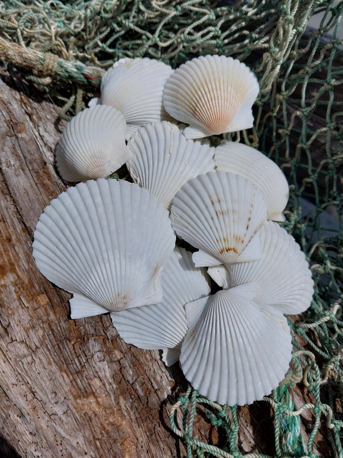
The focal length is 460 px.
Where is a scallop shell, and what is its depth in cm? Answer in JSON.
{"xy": [104, 246], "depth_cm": 23.4}
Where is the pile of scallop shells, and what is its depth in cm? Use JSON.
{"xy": [186, 206], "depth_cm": 25.0}
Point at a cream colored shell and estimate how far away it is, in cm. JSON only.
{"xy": [220, 217], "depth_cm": 24.3}
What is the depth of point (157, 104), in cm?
28.5
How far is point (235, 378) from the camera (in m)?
0.227
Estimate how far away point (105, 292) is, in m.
0.232
